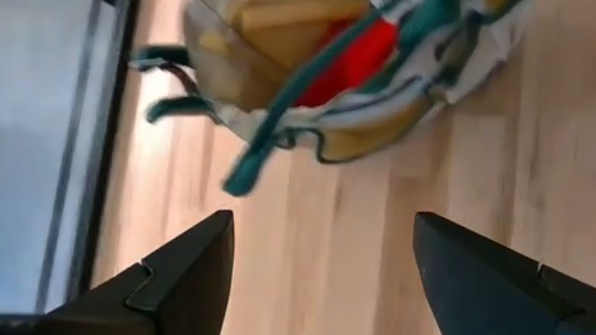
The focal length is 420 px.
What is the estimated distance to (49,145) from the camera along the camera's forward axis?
1.851 meters

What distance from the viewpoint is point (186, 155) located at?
422 millimetres

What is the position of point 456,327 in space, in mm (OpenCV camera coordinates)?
(32, 33, 86)

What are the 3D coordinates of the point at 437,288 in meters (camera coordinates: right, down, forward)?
(0.031, 0.027, 0.094)

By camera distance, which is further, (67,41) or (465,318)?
(67,41)

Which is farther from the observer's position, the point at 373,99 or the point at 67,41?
the point at 67,41

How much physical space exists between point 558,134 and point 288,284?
0.760ft

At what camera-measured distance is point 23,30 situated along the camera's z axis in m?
2.094

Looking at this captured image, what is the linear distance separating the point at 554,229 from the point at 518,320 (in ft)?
0.832

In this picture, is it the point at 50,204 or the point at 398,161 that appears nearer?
the point at 398,161

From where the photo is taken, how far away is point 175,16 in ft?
1.509

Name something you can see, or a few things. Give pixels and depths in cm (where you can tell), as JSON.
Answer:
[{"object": "red glove", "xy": [344, 59]}, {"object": "wooden handle", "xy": [280, 16], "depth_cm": 25.8}]

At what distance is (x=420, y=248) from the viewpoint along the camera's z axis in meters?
0.103

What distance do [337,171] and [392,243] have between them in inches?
2.92

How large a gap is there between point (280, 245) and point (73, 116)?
1.781m

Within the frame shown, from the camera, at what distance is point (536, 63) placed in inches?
11.82

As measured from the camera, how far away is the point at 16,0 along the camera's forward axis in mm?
2175

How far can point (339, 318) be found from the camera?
0.331m
